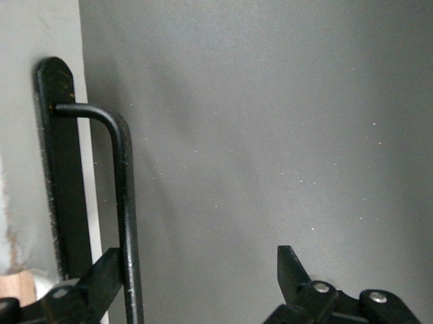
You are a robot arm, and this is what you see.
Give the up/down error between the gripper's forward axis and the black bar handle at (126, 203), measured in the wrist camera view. Up 0.045 metres.
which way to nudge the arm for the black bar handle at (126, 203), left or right Left.
